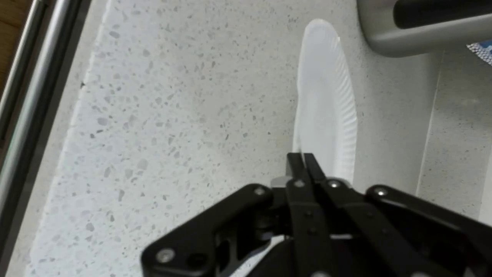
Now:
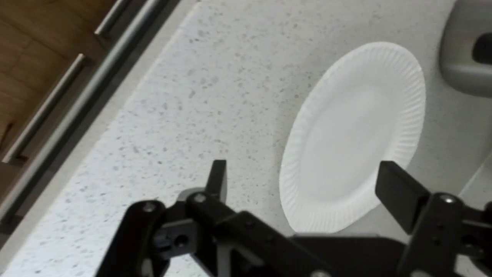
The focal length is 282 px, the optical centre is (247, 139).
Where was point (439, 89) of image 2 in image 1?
[374, 62]
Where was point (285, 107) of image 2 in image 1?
[239, 152]
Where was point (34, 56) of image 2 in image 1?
out of view
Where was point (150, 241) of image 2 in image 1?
on the gripper
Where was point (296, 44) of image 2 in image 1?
[224, 82]
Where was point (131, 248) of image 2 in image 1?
on the gripper
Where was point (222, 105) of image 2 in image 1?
[168, 186]
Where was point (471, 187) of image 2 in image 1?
[431, 134]
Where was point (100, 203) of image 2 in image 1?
out of view
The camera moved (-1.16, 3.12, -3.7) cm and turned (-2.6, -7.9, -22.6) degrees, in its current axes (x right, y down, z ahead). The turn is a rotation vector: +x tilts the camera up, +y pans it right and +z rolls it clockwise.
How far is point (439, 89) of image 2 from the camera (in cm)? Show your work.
In image 1: (374, 62)
Lens distortion: small
Without the rotation = (374, 62) rotated by (2.6, 7.9, 22.6) degrees = (450, 110)
Disparity in y = 110 - 89 = 21 px
Pixels from centre = 110 - 139 = -29 px
Depth = (focal length * move down - pixels from centre * move ahead) / disparity = (282 * 3.12 - (-29) * (-3.7)) / 21 = (879.84 - 107.3) / 21 = 772.54 / 21 = 36.8 cm
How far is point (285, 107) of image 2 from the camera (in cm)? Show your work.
In image 1: (239, 152)
Lens distortion: small
Without the rotation = (239, 152) rotated by (2.6, 7.9, 22.6) degrees = (275, 143)
Disparity in y = 143 - 107 = 36 px
Pixels from centre = 143 - 139 = 4 px
Depth = (focal length * move down - pixels from centre * move ahead) / disparity = (282 * 3.12 - 4 * (-3.7)) / 36 = (879.84 - (-14.8)) / 36 = 894.64 / 36 = 24.9 cm
